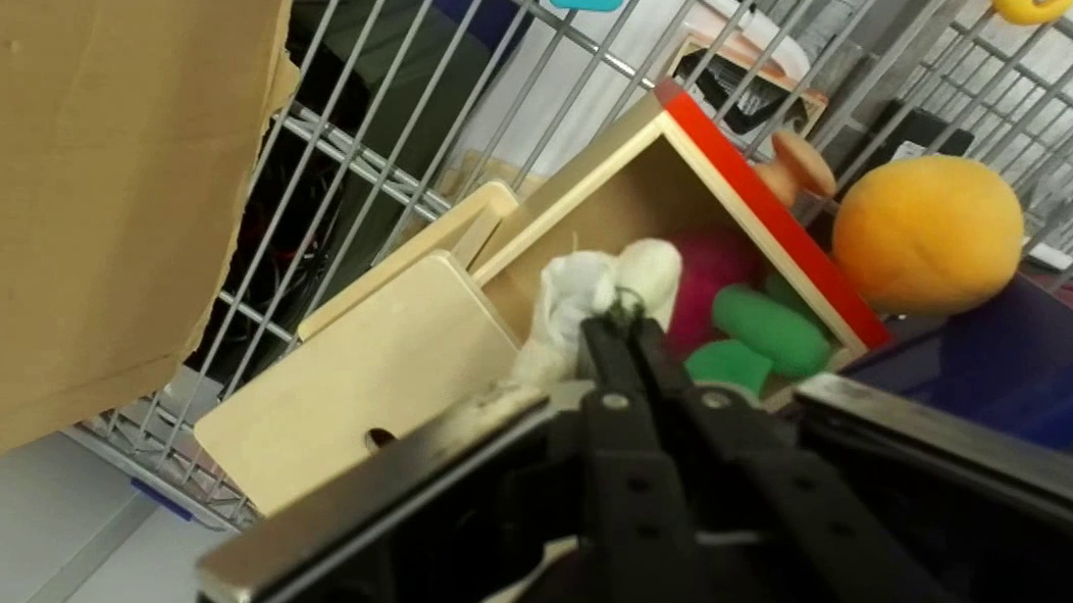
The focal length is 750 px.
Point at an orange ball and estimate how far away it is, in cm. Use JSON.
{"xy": [927, 236], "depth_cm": 27.8}
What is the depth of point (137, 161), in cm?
33.9
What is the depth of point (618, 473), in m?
0.099
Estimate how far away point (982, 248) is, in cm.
27.8
